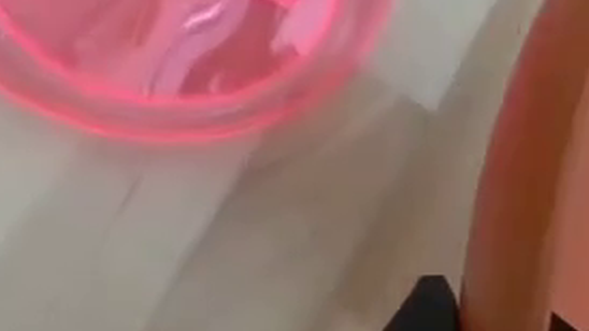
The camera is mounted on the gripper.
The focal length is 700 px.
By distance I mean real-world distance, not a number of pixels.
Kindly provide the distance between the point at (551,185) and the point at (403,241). 165 millimetres
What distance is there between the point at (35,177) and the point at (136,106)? 37 millimetres
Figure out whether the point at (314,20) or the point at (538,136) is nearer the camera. the point at (538,136)
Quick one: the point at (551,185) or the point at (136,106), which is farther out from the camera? the point at (136,106)
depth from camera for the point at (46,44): 240 millimetres
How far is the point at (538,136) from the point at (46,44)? 197 millimetres
